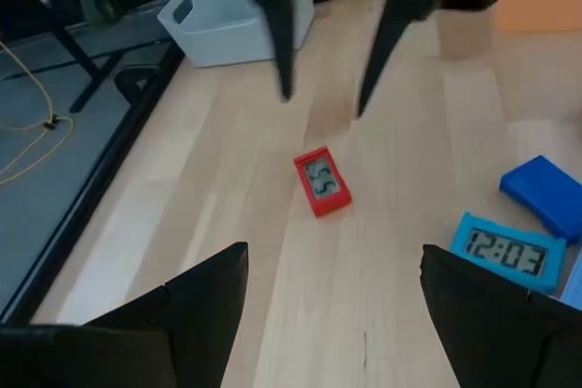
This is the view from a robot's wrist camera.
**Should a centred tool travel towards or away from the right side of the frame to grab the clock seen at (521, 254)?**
towards

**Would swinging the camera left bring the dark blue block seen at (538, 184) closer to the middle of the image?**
no

